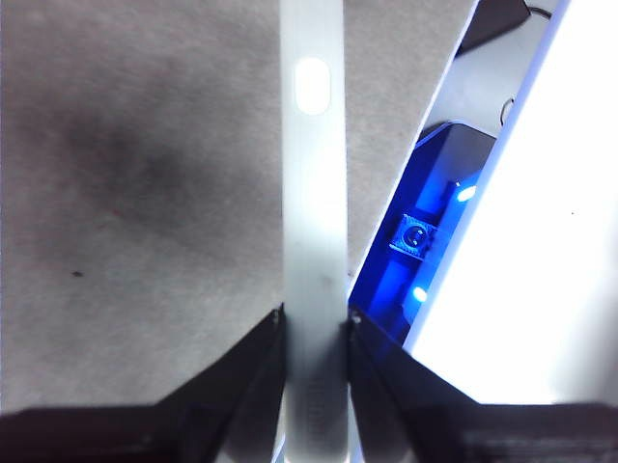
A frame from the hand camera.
### Roughly how far is the spot at pixel x=233, y=439 from the spot near x=145, y=192 in the actual scene, in millimetres?
215 millimeters

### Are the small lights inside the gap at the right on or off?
They are on.

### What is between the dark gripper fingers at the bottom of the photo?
A long, pale, smooth strip or bar is between the fingers.

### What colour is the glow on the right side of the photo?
Bright blue

